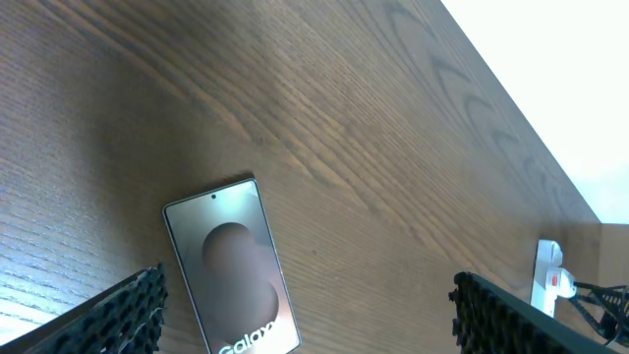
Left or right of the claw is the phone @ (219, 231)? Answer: The phone @ (219, 231)? left.
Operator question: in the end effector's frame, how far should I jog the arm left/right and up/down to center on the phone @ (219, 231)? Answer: It's 0.077 metres left and 0.079 metres down in the gripper's frame.
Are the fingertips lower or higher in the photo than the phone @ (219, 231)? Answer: In the photo, the fingertips appear lower than the phone @ (219, 231).
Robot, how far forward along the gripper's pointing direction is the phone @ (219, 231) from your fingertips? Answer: It's 0.140 metres.
